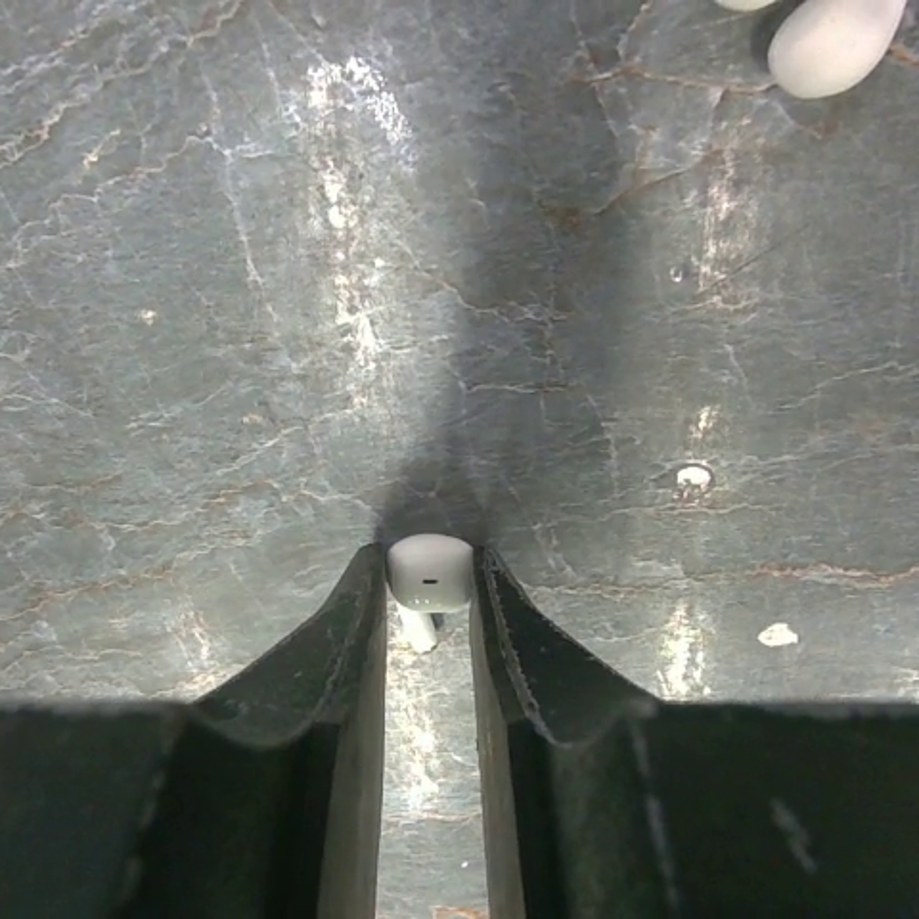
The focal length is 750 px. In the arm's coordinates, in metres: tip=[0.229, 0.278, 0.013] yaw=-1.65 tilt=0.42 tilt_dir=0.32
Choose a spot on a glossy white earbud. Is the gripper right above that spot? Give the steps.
Glossy white earbud: pixel (427, 565)
Where the gripper would land: (432, 565)
Offset right in the picture: about 0.000 m
Offset up in the picture: about 0.001 m
Picture right, in the arm's axes = (cos(yaw), sin(yaw)) = (cos(-1.65), sin(-1.65)) = (-0.079, -0.997)
Picture up, in the arm's axes = (-sin(yaw), cos(yaw)) = (0.997, -0.079)
Move = offset right * picture right + offset up * picture up = 0.000 * (-0.079, -0.997) + 0.001 * (0.997, -0.079) = (0.001, 0.000) m
New position = tip + move = (0.229, 0.278) + (0.001, 0.000) = (0.230, 0.278) m
Length of the move = sqrt(0.001^2 + 0.000^2) = 0.001 m
Lined up (within 0.02 m)? 0.001 < 0.02, so yes
